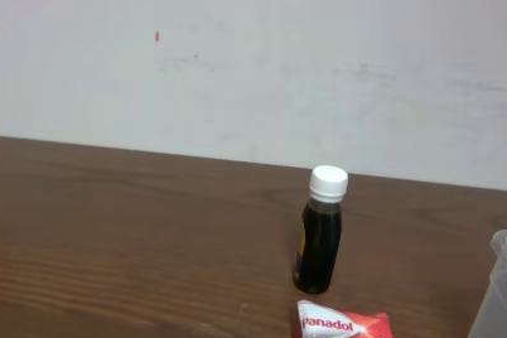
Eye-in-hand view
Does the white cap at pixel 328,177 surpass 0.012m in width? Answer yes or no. Yes
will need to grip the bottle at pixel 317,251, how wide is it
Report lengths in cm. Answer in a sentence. Width-wise, the bottle at pixel 317,251 comes in at 3.0cm.
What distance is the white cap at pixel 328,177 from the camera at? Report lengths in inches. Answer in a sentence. The camera sees the white cap at pixel 328,177 at a depth of 12.7in.
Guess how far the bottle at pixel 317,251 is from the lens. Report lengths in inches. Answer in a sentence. The distance between the lens and the bottle at pixel 317,251 is 13.7in.
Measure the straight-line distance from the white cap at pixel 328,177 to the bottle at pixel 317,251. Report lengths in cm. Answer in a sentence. The segment joining the white cap at pixel 328,177 and the bottle at pixel 317,251 has a length of 6.5cm.
